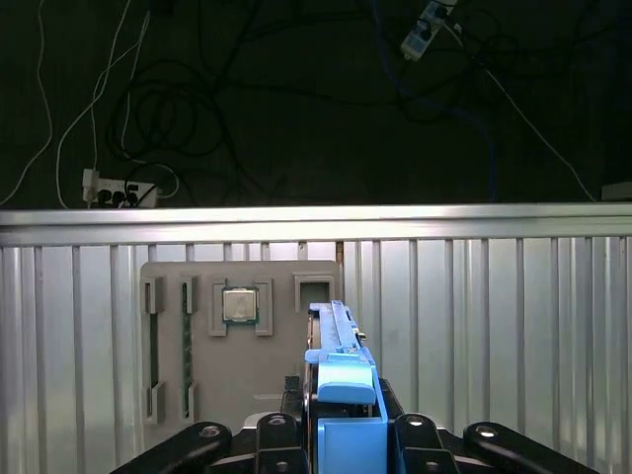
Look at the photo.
Query: Is the spot at (356,289) or the disk near (343,379) the nearer one?
Result: The disk near (343,379).
Query: Is the spot at (41,253) or the spot at (280,49) the nearer one?
Result: The spot at (41,253).
Query: How much distance separates the camera from the spot at (454,152)?
Result: Approx. 1.27m.
Query: The spot at (439,183): more than 2.3m from the lens or not? True or false?
Result: False.
